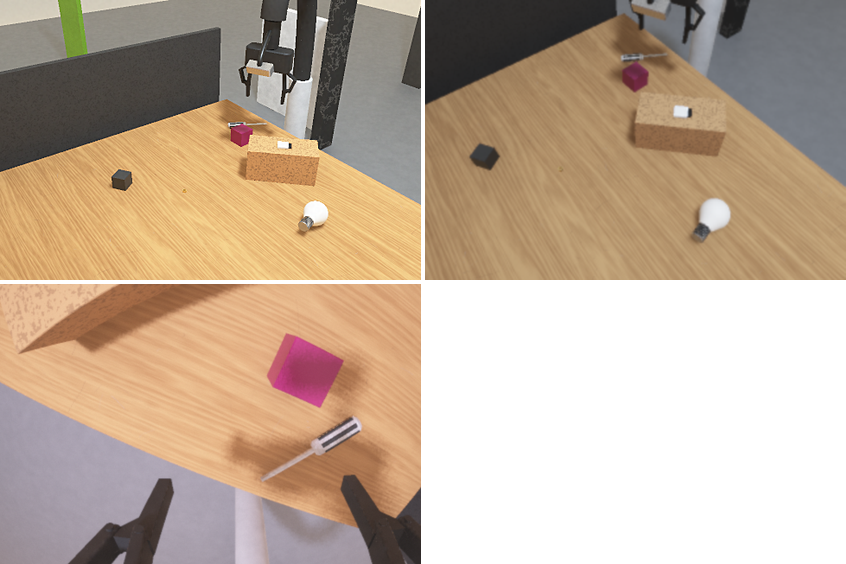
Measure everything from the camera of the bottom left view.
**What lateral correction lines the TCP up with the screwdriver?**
Right by 0.077 metres

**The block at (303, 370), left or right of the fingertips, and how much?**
Right by 0.040 metres

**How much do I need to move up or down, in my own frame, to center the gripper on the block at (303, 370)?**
Up by 0.047 metres

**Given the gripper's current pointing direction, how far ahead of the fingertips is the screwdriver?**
0.115 metres

